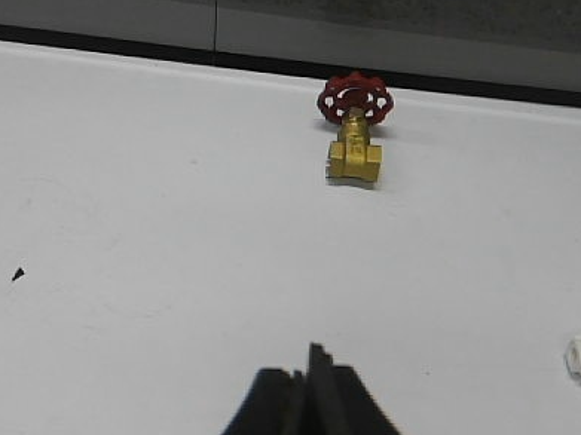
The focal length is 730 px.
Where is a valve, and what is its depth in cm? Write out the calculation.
Location: (355, 101)
Opposite edges: (347, 177), (359, 71)
Apparent size = sqrt((359 - 347)**2 + (177 - 71)**2) = 107 px
True size ~ 7.3 cm
Distance = focal length * true size / apparent size = 730 * 7.3 / 107 = 49.8 cm
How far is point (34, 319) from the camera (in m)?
0.385
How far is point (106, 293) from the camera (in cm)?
40.2
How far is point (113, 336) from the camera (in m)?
0.383
